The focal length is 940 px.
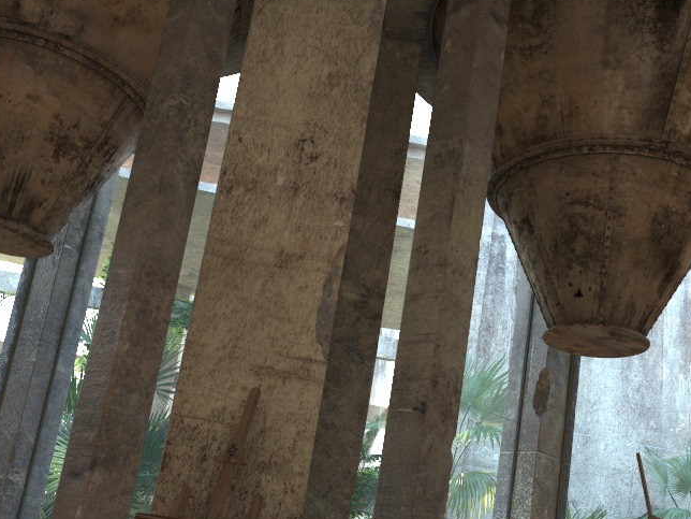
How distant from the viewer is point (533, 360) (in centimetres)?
1004

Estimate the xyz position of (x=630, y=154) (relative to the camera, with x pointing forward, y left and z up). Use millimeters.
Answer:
(7056, -2080, 756)

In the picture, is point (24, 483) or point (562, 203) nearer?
point (562, 203)

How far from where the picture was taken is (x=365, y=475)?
43486mm

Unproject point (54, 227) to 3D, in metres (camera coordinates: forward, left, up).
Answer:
(7.35, 2.26, 0.24)

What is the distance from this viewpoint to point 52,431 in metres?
33.9

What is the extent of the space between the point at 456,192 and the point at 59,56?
3.10 metres

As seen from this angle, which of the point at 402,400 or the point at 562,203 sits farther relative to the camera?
the point at 562,203

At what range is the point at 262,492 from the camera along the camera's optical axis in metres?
3.88

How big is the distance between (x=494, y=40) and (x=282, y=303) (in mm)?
3160

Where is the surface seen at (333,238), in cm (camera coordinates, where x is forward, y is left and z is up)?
(431, 6, 9)

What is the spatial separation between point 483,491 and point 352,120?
38698 mm

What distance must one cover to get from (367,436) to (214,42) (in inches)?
1603

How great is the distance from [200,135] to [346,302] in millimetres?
2298

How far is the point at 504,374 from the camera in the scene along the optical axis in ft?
151

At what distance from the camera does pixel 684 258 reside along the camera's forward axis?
733 centimetres

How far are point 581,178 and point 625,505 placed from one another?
145 ft

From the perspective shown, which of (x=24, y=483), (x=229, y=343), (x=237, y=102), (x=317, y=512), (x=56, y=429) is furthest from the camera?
(x=56, y=429)

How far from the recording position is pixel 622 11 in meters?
7.01

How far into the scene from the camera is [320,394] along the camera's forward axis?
4.05 meters

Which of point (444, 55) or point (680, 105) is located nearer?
point (444, 55)

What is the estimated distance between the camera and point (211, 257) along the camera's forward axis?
422 centimetres

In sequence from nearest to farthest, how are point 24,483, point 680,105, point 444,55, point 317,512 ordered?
1. point 444,55
2. point 680,105
3. point 317,512
4. point 24,483
